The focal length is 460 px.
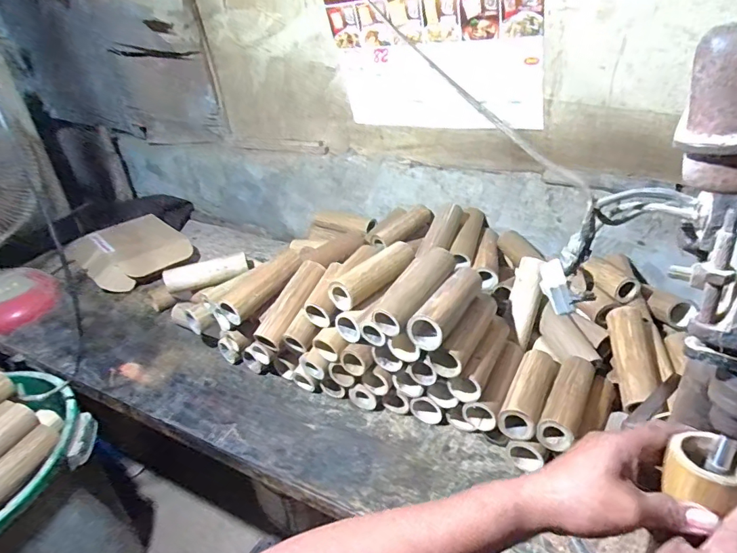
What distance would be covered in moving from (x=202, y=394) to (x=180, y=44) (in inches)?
38.30

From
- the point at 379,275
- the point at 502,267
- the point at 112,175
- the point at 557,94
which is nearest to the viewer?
the point at 379,275

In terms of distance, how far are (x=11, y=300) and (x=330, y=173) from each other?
0.83 m

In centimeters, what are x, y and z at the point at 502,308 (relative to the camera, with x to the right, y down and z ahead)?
(25.9, 6.1, 89.3)

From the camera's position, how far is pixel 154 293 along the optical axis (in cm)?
115.2

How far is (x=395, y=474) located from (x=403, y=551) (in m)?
0.36

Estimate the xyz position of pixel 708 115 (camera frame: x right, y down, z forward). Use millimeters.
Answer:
(168, -79, 229)

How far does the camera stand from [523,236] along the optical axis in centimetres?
104.8

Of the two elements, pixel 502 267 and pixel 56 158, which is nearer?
pixel 502 267

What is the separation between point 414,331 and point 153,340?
2.288 feet

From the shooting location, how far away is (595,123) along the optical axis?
2.921 feet

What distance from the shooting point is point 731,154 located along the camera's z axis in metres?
0.23

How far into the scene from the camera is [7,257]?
133.9cm

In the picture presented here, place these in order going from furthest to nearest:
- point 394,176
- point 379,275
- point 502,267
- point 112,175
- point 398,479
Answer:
point 112,175, point 394,176, point 502,267, point 379,275, point 398,479

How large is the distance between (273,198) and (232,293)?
1.974 feet

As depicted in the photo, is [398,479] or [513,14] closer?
[398,479]

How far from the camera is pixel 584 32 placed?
78.7cm

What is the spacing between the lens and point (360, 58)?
1.06 m

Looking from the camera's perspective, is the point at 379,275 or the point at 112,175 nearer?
the point at 379,275

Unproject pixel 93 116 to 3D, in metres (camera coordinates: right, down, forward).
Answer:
(-1.020, -0.591, 1.721)

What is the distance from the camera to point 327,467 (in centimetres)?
73.4

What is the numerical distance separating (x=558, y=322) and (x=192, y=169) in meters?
1.22

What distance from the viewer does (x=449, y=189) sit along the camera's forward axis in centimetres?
113.1
